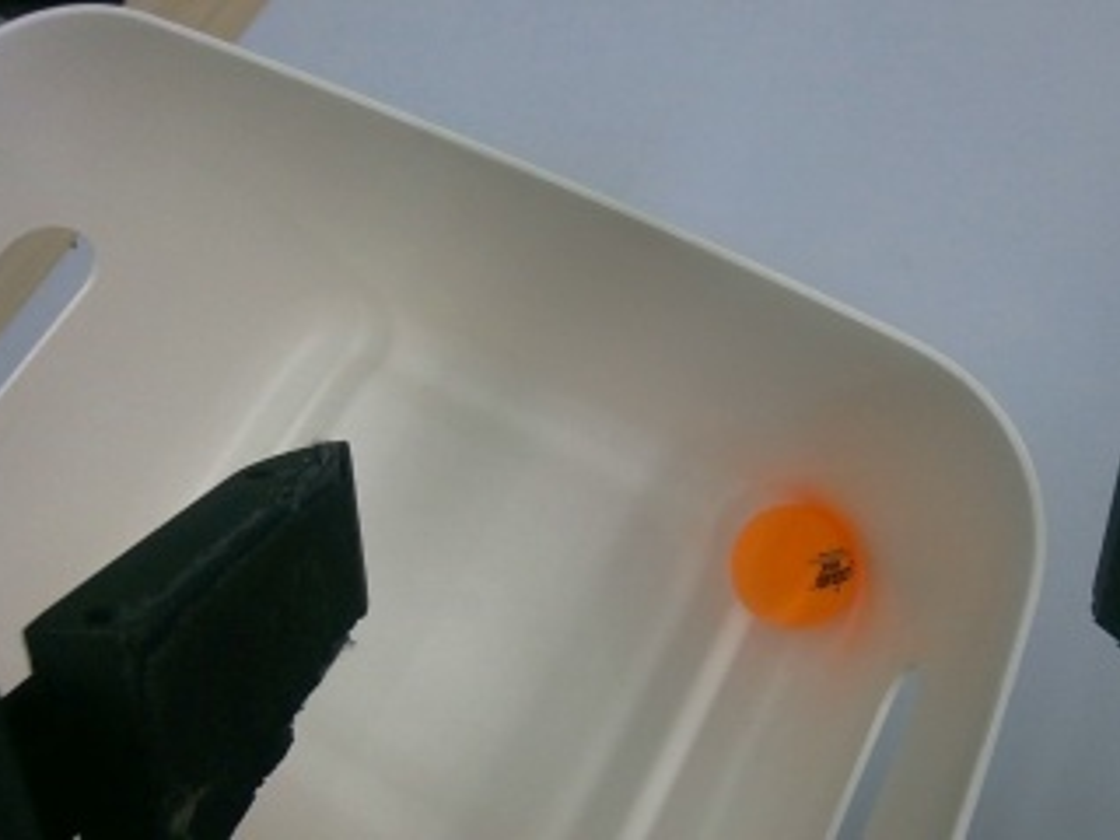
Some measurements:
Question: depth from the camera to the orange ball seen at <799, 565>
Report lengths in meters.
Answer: Close to 0.262 m.

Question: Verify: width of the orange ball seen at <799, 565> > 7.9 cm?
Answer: No.

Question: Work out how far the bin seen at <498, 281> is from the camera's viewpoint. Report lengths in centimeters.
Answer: 21.9 cm.

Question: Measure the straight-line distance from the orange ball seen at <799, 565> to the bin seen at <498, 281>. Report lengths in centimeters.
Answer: It's about 13.7 cm.

